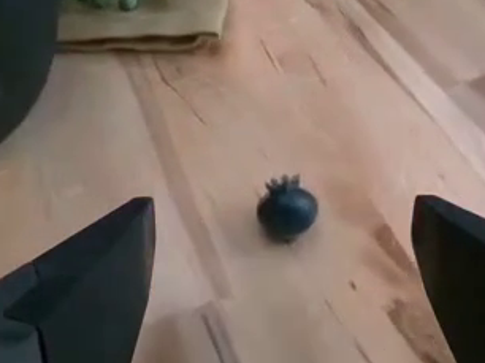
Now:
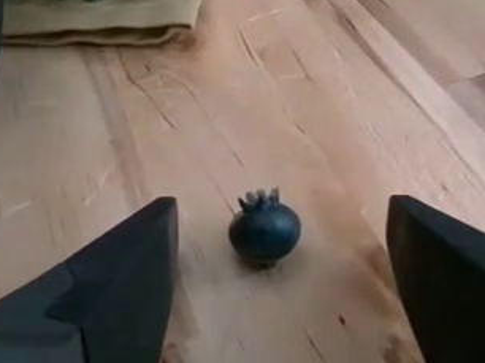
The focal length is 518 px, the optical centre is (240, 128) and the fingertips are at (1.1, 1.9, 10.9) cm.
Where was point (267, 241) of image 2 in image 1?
[289, 219]
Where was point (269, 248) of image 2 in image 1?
[290, 226]
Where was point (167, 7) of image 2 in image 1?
[195, 16]
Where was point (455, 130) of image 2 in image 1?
[453, 127]
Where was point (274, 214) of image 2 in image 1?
[296, 196]
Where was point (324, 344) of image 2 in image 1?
[337, 305]
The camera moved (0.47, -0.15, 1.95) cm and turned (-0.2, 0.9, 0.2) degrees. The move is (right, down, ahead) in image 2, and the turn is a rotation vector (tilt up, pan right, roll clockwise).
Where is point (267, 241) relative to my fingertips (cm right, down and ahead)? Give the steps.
Match in image 1: (289, 219)
Lens distortion: small
With the camera's turn undone = (289, 219) rotated by (0.2, -0.9, -0.2) degrees = (281, 217)
Shift in y = 217 - 241 = -24 px
Pixels from centre = 217 - 128 = 89 px
Depth = (focal length * move down - pixels from centre * move ahead) / shift = (518 * (-0.15) - 89 * 1.95) / (-24) = (-77.7 - 173.55) / (-24) = -251.25 / (-24) = 10.5 cm
Right of the camera = (x - centre x) * depth / focal length = (267 - 240) * 10.5 / 518 = 0.5 cm
Down from the camera = (y - centre y) * depth / focal length = (241 - 128) * 10.5 / 518 = 2.3 cm
Offset = (right, down, depth) - fingertips = (0.5, 2.3, 10.5) - (1.1, 1.9, 10.9) = (-0.6, 0.4, -0.4) cm
Is that point where the fingertips would close? yes
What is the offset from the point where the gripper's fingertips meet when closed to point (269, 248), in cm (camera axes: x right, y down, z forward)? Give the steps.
Match in image 1: (290, 226)
Lens distortion: small
With the camera's turn undone = (290, 226) rotated by (0.2, -0.9, -0.2) degrees = (282, 224)
Shift in y = 224 - 248 = -24 px
Pixels from centre = 224 - 128 = 96 px
Depth = (focal length * move down - pixels from centre * move ahead) / shift = (518 * (-0.15) - 96 * 1.95) / (-24) = (-77.7 - 187.2) / (-24) = -264.9 / (-24) = 11.0 cm
Right of the camera = (x - centre x) * depth / focal length = (269 - 240) * 11.0 / 518 = 0.6 cm
Down from the camera = (y - centre y) * depth / focal length = (248 - 128) * 11.0 / 518 = 2.5 cm
Offset = (right, down, depth) - fingertips = (0.6, 2.5, 11.0) - (1.1, 1.9, 10.9) = (-0.5, 0.6, 0.1) cm
Is that point where the fingertips would close? yes
